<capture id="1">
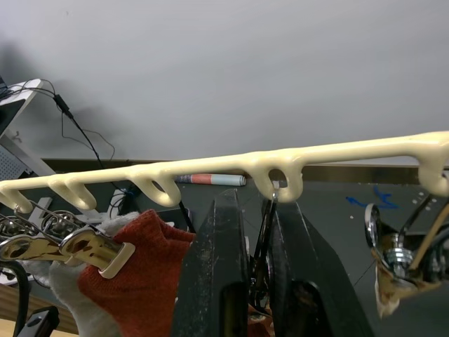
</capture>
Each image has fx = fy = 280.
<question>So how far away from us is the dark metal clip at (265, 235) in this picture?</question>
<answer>81 millimeters.</answer>
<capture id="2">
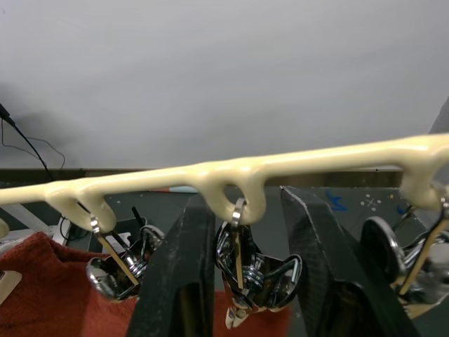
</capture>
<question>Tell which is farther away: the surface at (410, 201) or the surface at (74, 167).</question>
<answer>The surface at (74, 167).</answer>
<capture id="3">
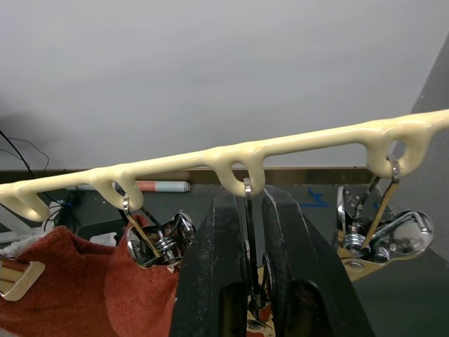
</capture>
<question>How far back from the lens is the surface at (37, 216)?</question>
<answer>113 millimeters.</answer>
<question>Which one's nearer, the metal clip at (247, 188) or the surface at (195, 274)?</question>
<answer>The surface at (195, 274).</answer>
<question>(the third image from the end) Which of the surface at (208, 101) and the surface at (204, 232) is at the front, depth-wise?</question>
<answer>The surface at (204, 232).</answer>
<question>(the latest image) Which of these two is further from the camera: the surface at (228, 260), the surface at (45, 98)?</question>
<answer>The surface at (45, 98).</answer>
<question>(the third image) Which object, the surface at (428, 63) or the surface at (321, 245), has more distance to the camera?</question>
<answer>The surface at (428, 63).</answer>
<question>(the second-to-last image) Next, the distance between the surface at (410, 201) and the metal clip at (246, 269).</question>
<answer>51 millimeters.</answer>
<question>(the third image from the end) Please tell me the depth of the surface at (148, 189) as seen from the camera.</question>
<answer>91 millimeters.</answer>
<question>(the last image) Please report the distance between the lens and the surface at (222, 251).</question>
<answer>65 millimeters.</answer>
